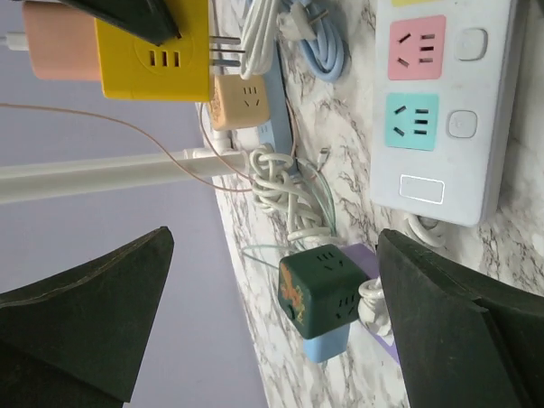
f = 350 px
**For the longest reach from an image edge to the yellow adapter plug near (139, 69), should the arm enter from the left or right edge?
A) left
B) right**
B

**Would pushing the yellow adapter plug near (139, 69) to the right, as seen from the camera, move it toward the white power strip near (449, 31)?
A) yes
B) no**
A

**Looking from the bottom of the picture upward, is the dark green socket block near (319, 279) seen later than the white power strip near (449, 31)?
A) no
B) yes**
A

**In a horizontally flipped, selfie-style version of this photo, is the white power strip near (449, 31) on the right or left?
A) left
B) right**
A

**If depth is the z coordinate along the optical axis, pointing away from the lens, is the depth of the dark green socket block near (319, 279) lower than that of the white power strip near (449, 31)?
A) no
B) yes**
A

